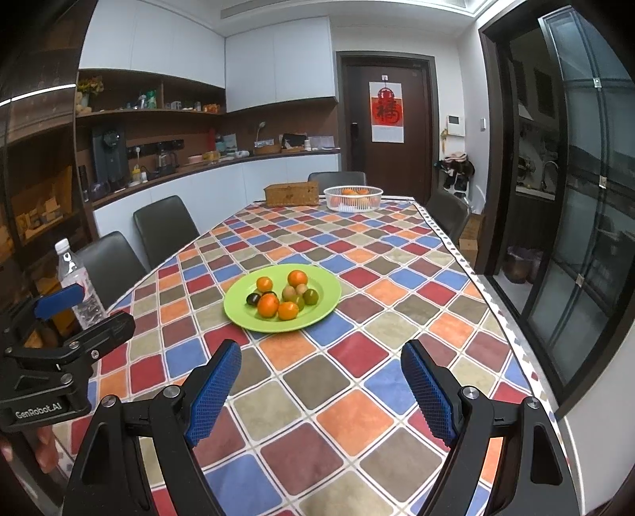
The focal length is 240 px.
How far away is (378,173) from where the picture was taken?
235.1 centimetres

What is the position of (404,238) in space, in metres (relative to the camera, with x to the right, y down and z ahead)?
(0.249, -0.104, 0.702)

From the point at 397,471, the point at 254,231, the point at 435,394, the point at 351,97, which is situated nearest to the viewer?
the point at 435,394

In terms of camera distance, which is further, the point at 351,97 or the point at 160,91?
the point at 351,97

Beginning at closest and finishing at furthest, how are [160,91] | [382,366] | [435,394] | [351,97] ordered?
1. [435,394]
2. [382,366]
3. [160,91]
4. [351,97]

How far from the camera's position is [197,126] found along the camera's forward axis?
182.2 cm

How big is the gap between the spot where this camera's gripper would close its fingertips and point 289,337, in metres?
0.254

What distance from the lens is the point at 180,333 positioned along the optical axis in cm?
38.0

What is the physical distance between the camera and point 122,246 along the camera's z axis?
2.568ft

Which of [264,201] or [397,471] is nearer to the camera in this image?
[397,471]

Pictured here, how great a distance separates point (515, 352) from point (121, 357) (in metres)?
0.670

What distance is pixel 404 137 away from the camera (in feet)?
6.970

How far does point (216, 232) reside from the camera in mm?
874

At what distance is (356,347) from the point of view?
0.345 m

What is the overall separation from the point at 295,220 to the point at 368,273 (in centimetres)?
47.4

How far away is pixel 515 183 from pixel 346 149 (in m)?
1.580

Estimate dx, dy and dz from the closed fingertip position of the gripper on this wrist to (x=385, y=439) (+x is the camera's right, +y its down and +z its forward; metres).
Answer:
(0.068, 0.144, 0.086)

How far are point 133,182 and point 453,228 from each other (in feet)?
5.775

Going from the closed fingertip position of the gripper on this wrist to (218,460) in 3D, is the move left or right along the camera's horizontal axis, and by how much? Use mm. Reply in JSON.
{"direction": "left", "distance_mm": 113}

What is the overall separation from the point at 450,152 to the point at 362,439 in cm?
251.0

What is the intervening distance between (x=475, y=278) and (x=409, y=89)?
2.393 m

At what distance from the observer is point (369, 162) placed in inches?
91.22

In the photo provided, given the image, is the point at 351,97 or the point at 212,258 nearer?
the point at 212,258

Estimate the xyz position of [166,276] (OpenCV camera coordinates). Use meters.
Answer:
(-0.426, 0.008, 0.578)

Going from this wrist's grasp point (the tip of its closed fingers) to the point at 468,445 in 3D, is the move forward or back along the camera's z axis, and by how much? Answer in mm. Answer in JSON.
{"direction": "back", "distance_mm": 80}

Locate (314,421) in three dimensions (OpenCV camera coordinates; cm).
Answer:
(-0.8, 16.9, 24.4)

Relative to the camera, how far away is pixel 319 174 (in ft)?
4.726
